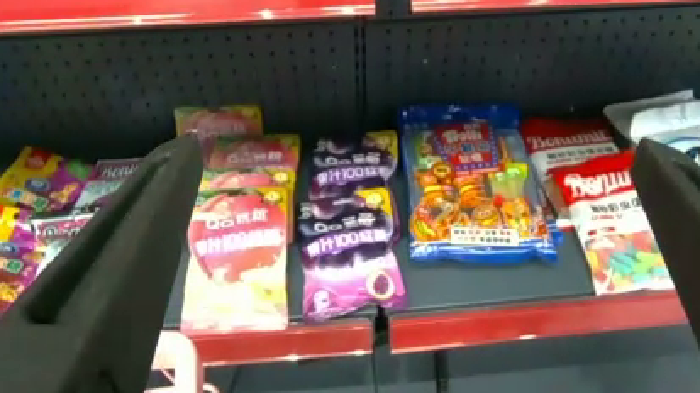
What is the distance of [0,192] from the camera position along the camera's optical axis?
2.461 feet

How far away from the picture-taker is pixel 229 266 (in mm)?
622

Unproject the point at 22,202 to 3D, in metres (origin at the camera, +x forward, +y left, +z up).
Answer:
(0.738, 0.422, -0.007)

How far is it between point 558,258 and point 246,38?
46.1 centimetres

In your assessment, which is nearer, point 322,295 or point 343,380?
point 322,295

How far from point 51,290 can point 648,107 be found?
0.80 m

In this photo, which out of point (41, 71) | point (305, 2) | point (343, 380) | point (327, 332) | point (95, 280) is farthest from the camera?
point (343, 380)

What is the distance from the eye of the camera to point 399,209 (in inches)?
26.72

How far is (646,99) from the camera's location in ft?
2.50

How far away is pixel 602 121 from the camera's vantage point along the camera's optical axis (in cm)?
75.8

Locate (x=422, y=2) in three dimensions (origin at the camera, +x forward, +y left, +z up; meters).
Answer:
(0.285, -0.038, 0.101)

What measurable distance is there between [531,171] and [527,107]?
143 millimetres

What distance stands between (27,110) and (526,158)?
67.2cm

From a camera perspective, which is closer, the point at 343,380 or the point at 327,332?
the point at 327,332

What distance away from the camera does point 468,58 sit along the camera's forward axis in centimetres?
72.0

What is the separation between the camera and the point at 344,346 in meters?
0.61

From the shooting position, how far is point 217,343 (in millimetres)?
606

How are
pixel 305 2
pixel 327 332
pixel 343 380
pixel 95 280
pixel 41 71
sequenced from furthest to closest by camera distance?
pixel 343 380, pixel 41 71, pixel 327 332, pixel 305 2, pixel 95 280

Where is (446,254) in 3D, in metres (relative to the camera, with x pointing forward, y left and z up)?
(0.616, -0.108, -0.065)

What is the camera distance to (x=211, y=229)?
0.65m

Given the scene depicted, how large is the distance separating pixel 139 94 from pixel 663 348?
0.98 m

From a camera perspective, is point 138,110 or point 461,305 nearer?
point 461,305

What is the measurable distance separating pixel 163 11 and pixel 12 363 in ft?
0.81
